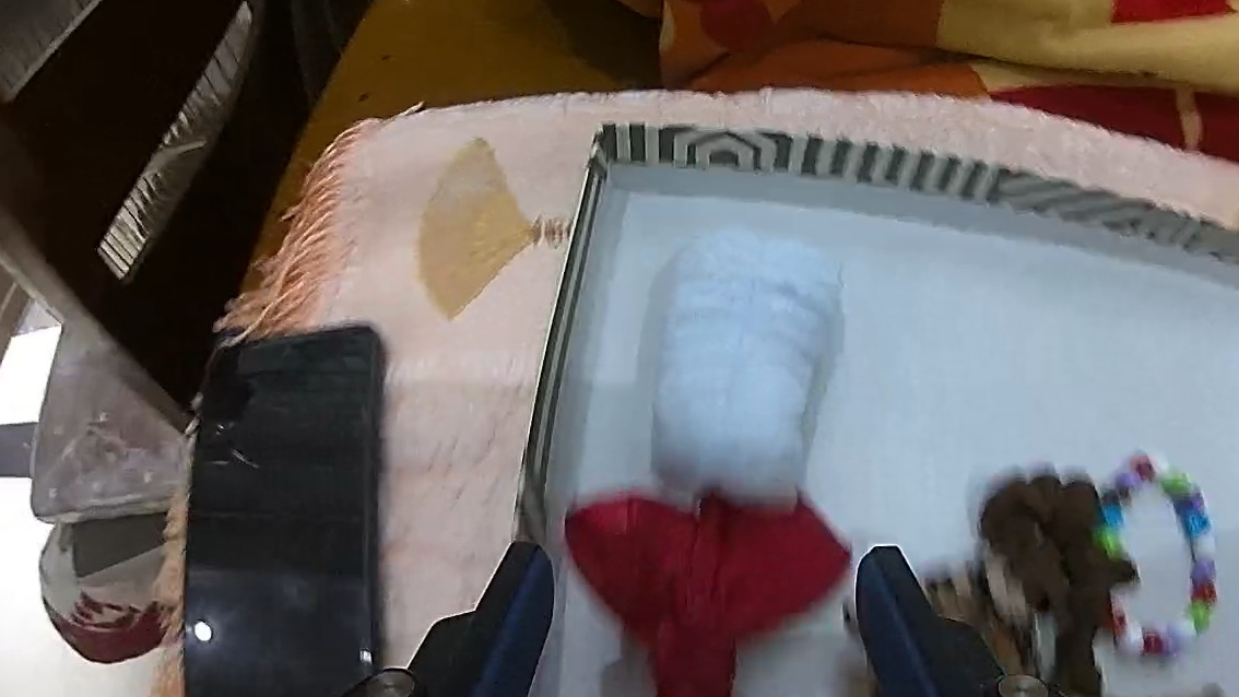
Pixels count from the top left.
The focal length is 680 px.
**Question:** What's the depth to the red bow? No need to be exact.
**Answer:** Roughly 0.16 metres.

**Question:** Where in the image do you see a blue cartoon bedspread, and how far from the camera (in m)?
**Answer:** No blue cartoon bedspread in view.

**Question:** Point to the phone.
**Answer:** (285, 518)

